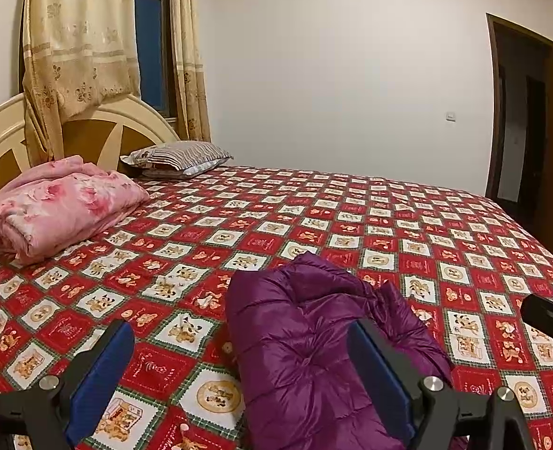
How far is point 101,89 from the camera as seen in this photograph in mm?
1100

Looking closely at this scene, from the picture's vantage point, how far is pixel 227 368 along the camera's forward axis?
1.093 ft

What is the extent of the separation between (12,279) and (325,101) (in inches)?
89.05

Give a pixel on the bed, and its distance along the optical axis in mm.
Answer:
(331, 218), 893 mm

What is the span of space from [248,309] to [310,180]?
1.127 metres

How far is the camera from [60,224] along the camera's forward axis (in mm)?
583

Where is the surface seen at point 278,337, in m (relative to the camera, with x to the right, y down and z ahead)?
(0.004, 0.121, 0.298)

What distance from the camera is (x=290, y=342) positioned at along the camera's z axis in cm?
29.6

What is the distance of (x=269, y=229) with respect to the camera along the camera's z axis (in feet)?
2.548

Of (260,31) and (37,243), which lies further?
(260,31)

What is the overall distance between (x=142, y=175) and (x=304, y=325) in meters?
1.431

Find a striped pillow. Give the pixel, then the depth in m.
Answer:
(180, 156), 1.350 m

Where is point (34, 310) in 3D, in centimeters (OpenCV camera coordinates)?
(-45.1, 15.8, 39.1)

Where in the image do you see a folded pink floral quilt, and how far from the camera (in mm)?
(57,208), 595 mm

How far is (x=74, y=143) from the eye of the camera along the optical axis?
102.6 cm

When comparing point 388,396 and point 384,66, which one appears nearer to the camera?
point 388,396

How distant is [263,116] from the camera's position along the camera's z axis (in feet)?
7.514

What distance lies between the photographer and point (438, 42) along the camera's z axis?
5.784ft

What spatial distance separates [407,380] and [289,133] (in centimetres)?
236.3
